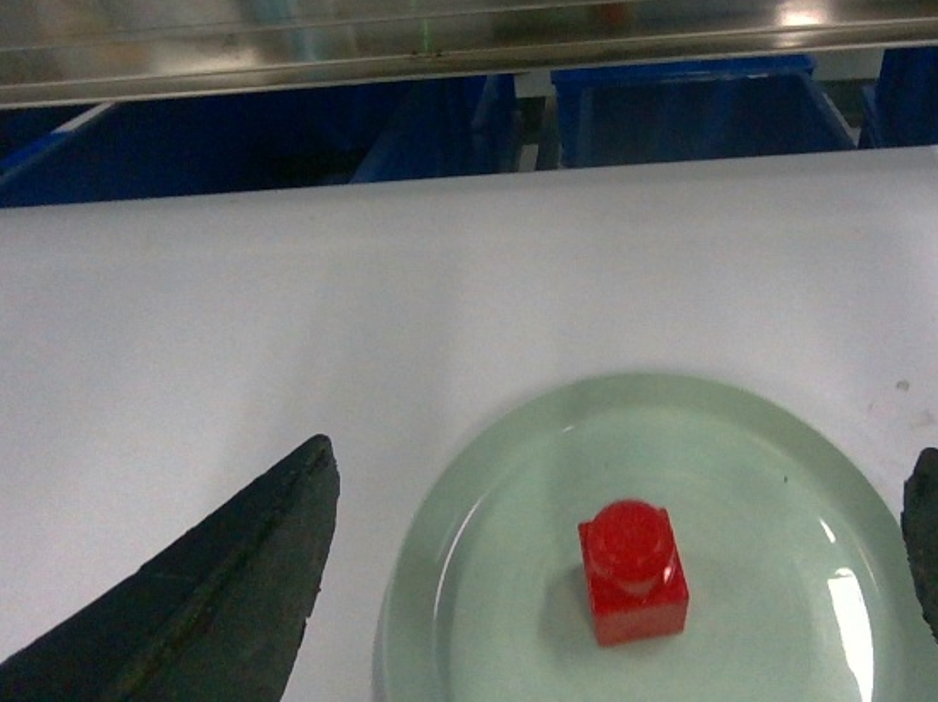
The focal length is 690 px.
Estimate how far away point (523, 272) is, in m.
0.37
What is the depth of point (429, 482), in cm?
28.8
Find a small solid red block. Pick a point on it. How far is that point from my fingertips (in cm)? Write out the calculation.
Where the fingertips would meet: pixel (617, 461), depth ≈ 10.1 cm
Small solid red block: pixel (636, 581), depth ≈ 20.1 cm
Ahead = object depth - fingertip depth = 20.1 - 10.1 = 10.0 cm
Right of the fingertips ≈ 1.5 cm
Down from the fingertips ≈ 5.8 cm
Total distance = √(ahead² + right² + down²) = √(10.0² + 1.5² + 5.8²) = 11.7 cm
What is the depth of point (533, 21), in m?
0.34
